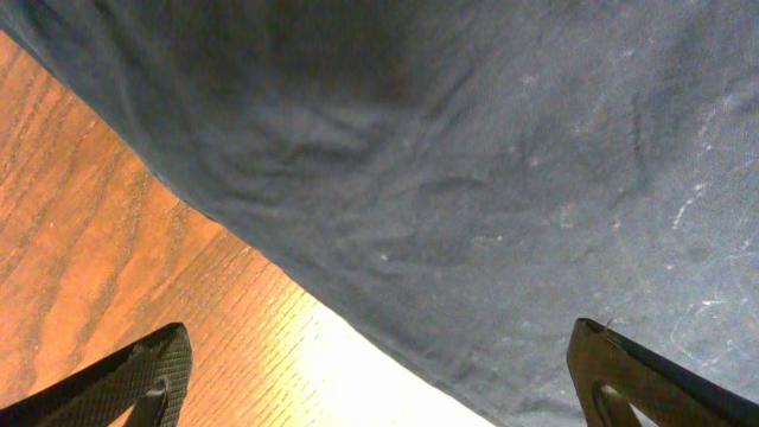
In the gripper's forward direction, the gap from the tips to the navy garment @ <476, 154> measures 4.1 inches.
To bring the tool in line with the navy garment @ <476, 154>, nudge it right.
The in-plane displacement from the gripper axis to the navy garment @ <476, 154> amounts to 1.8 inches to the right and 0.8 inches up.
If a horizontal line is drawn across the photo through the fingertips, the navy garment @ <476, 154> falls above it.
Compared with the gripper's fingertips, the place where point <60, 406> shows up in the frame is lower.
